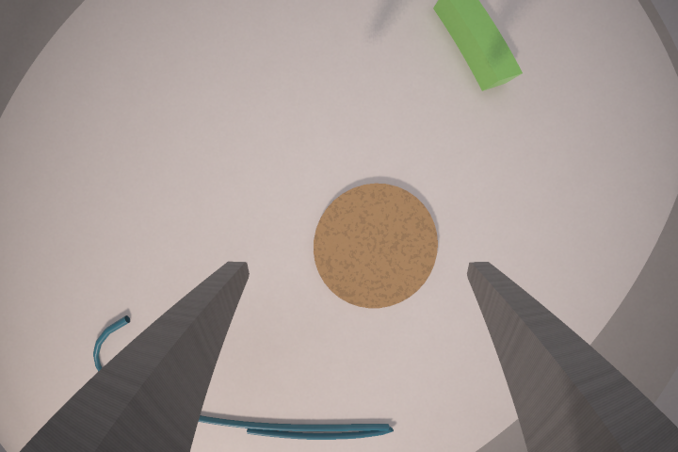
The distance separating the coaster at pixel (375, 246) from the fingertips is 10.8 centimeters.
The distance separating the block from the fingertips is 20.1 centimeters.
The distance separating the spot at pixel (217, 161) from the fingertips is 15.2 centimeters.
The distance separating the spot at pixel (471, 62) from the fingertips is 20.5 centimeters.
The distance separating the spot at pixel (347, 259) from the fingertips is 10.7 centimeters.
